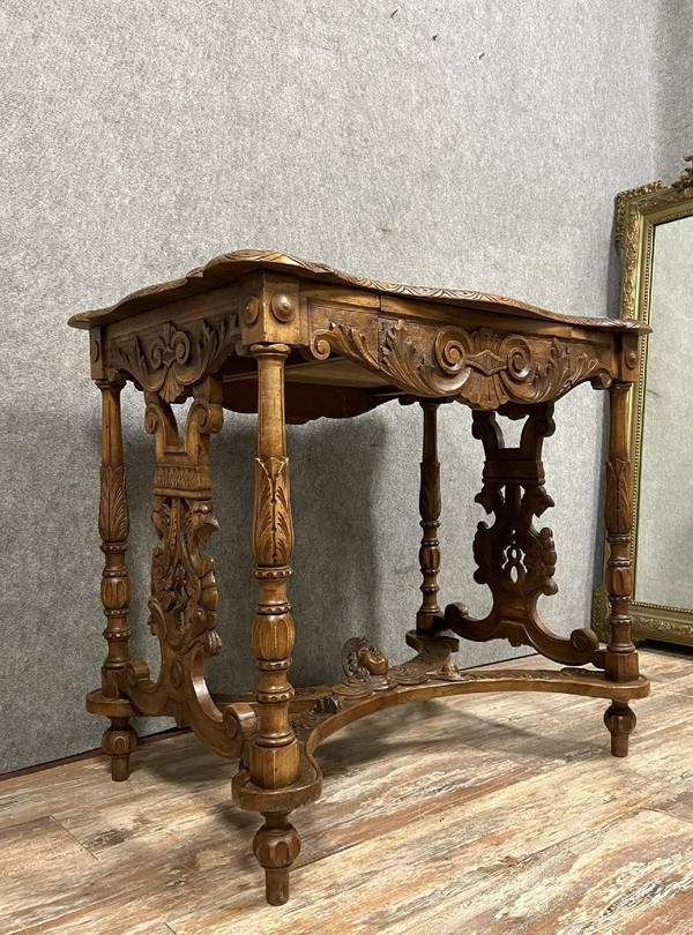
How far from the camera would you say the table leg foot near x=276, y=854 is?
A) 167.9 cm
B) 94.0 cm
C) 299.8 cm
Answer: A
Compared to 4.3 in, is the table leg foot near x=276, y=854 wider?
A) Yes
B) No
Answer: B
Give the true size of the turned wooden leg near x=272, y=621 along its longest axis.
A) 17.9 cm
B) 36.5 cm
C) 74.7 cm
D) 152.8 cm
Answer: C
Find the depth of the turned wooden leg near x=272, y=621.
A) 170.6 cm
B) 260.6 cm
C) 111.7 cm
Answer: A
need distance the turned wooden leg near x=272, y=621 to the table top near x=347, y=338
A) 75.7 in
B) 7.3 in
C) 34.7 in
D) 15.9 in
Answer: D
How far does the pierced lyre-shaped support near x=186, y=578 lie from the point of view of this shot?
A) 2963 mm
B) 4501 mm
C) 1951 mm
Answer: C
